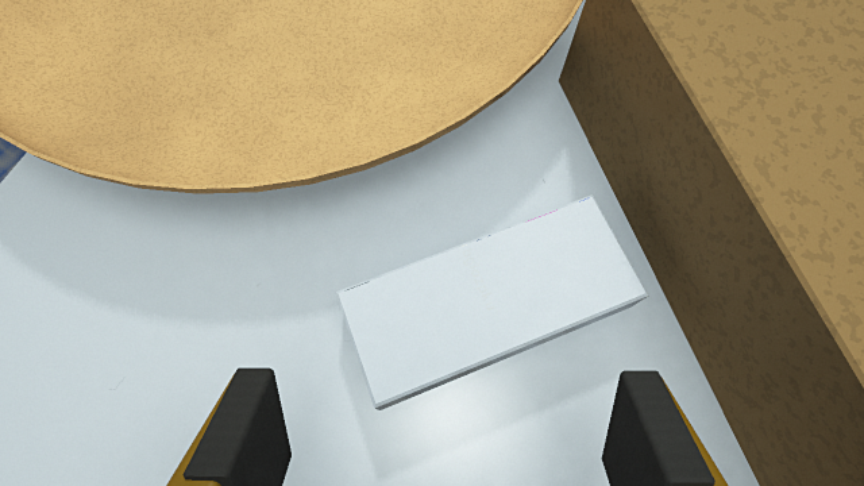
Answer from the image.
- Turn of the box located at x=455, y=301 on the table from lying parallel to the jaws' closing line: 22 degrees
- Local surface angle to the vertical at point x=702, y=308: 0 degrees
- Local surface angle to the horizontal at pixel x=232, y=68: 0 degrees
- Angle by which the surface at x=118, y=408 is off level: 0 degrees
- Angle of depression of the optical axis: 70 degrees
